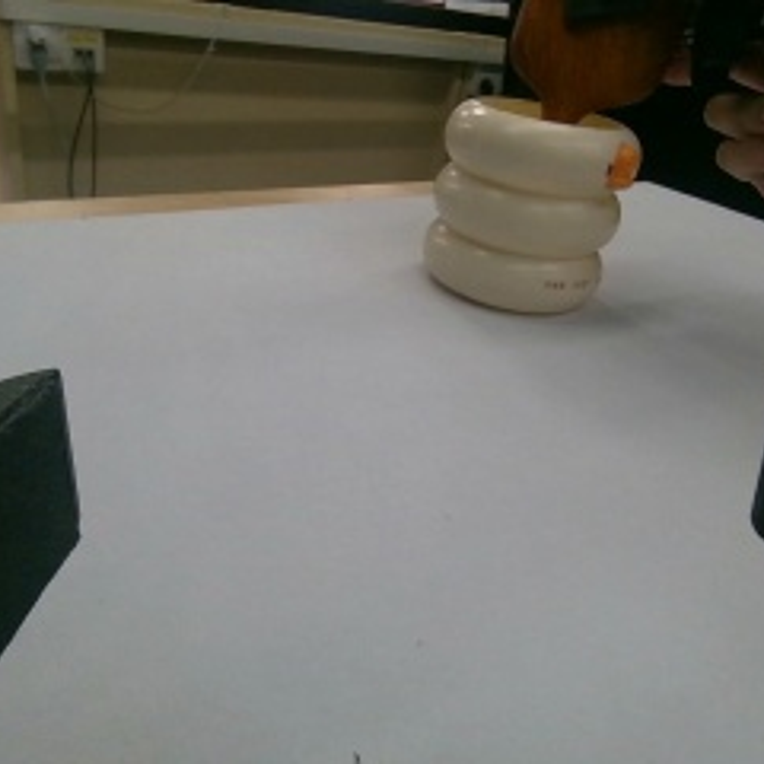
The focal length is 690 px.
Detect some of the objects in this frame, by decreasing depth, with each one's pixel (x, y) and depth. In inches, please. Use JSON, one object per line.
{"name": "electrical outlet", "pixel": [482, 81], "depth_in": 75.7}
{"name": "electrical outlet", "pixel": [52, 49], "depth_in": 54.7}
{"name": "white ribbed vase", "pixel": [526, 205], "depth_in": 13.7}

